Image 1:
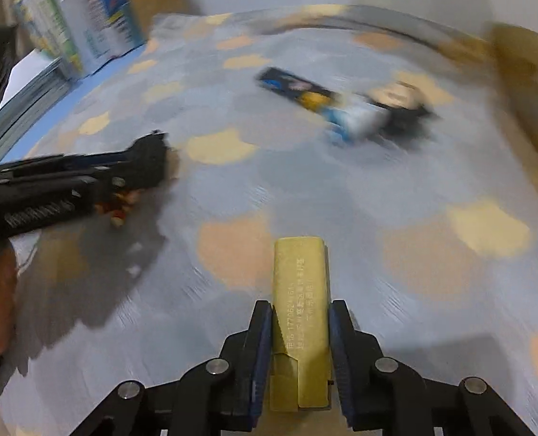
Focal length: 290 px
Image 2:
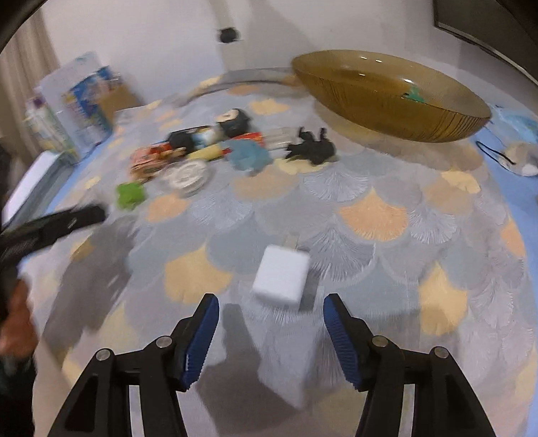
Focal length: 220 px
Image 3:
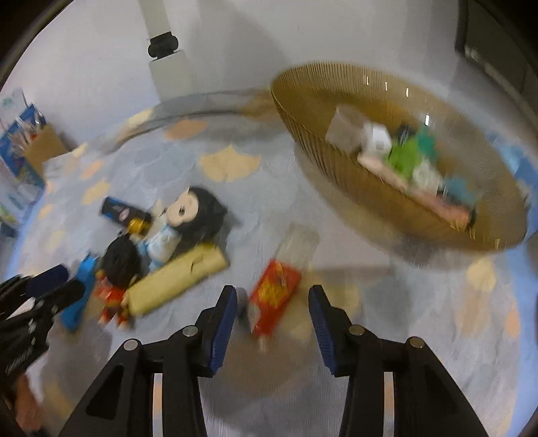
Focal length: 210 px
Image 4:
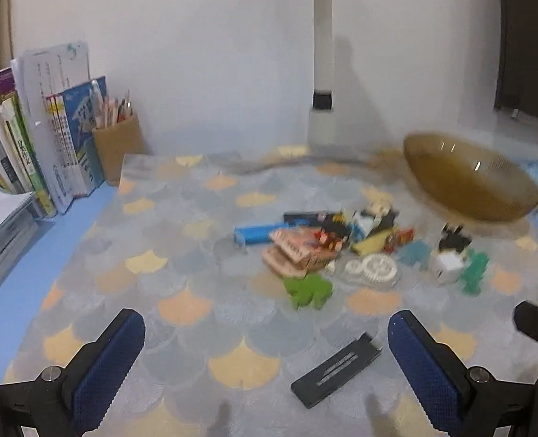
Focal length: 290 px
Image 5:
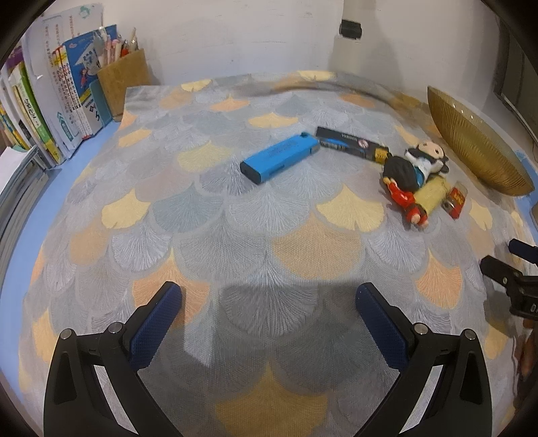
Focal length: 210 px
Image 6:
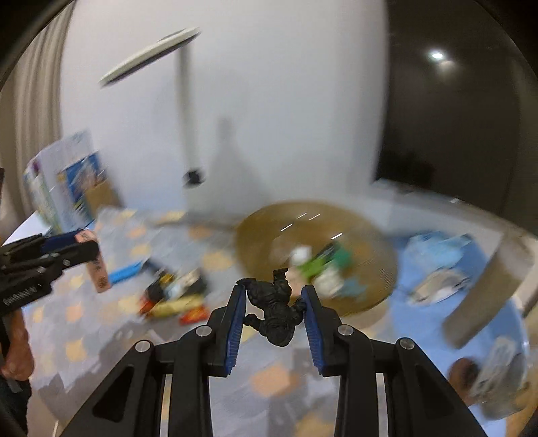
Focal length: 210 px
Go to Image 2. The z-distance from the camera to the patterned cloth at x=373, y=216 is fifteen centimetres.
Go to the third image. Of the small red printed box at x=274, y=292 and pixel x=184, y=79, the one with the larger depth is pixel x=184, y=79.
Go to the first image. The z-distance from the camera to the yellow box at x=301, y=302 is twelve centimetres.
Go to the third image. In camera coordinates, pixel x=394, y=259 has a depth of thirteen centimetres.
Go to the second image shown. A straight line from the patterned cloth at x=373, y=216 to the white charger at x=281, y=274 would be nine centimetres long.
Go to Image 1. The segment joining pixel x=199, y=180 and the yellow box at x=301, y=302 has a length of eleven centimetres.
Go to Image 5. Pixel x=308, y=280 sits twelve centimetres from the camera.
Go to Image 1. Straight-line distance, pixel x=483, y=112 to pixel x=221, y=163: twenty-two centimetres.
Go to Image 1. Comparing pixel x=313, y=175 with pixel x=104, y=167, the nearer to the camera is pixel x=104, y=167.
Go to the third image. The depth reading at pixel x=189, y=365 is six centimetres.
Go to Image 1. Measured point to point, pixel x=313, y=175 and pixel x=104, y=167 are twelve centimetres apart.
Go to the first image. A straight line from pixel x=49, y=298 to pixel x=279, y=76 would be twenty-five centimetres long.
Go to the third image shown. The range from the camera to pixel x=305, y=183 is seventeen centimetres.
